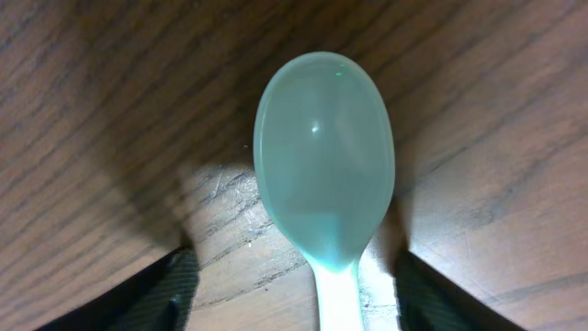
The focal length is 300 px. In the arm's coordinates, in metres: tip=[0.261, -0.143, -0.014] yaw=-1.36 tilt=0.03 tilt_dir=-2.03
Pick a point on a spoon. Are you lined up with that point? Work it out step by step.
Spoon: at (323, 165)
Where the gripper would land: (290, 267)
Gap right in the image ≈ 0.008 m
Gap up in the image ≈ 0.040 m
Image right, in the arm's axes = (cos(yaw), sin(yaw)) = (cos(-1.36), sin(-1.36)) = (0.209, -0.978)
Image up, in the arm's axes = (-sin(yaw), cos(yaw)) = (0.978, 0.209)
Move = gap right × image right + gap up × image up = 0.008 × (0.209, -0.978) + 0.040 × (0.978, 0.209) = (0.041, 0.001) m
Goal = tip + move = (0.261, -0.143) + (0.041, 0.001) = (0.302, -0.142) m
Length of the move = √(0.041² + 0.001²) = 0.041 m
Lined up (within 0.02 m)? 0.041 ≥ 0.02, so no
